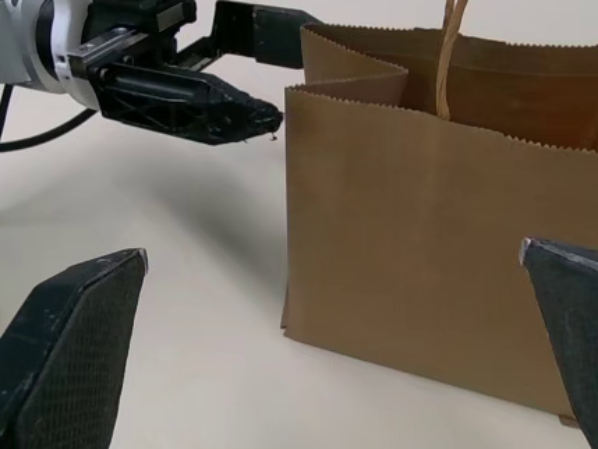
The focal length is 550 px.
Q1. Any idea how far the point at (49, 14) is from the point at (269, 294) (cm)?
A1. That's roughly 18.3 cm.

Q2. Tell me how far into the scene the point at (357, 230) sits, measured from the camera. Give it in cm.
A2. Around 22.7 cm.

Q3. is the point at (259, 308) behind the point at (49, 14) depth-wise
(yes/no)
A3. Yes

